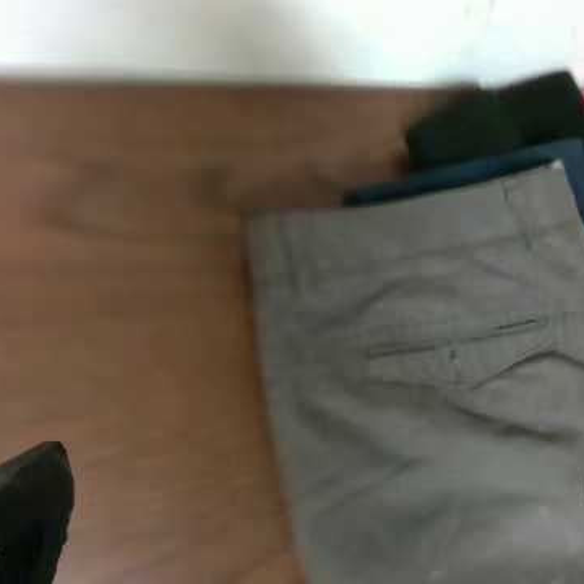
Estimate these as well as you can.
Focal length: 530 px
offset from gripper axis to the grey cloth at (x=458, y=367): 0.081 metres right, then 0.108 metres down
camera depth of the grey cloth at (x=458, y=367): 0.327 metres
